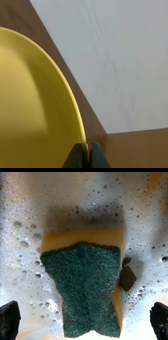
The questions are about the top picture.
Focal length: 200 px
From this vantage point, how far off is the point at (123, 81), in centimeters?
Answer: Approx. 72.1cm
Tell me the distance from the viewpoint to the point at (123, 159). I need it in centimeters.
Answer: Approx. 83.6cm
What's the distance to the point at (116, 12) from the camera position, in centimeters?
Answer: Approx. 54.7cm
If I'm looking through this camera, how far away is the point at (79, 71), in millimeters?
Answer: Approx. 715mm
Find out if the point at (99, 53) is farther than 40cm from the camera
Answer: Yes
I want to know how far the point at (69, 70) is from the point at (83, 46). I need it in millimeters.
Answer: Approx. 115mm
